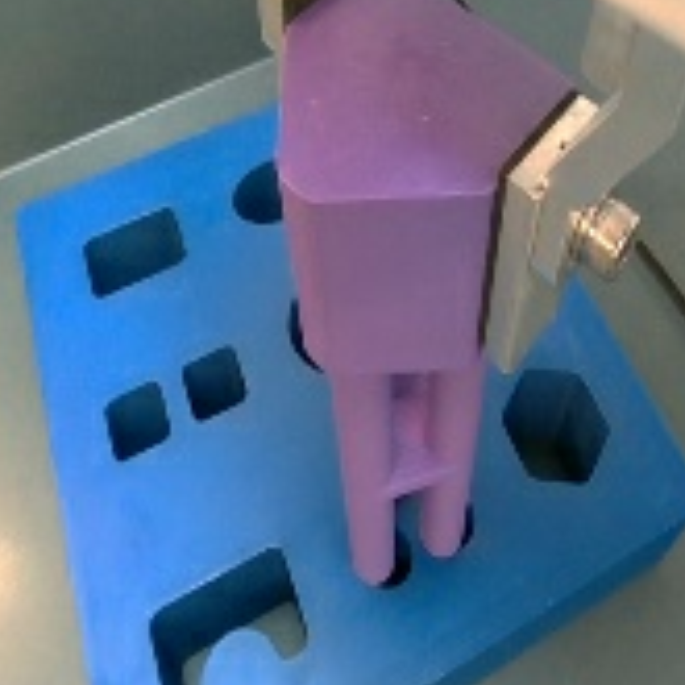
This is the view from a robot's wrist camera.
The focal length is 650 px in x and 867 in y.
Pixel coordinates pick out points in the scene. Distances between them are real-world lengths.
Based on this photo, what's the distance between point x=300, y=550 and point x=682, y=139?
around 26.7 cm

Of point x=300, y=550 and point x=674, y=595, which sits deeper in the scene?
point x=674, y=595

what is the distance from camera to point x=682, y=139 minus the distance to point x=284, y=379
around 6.8 cm

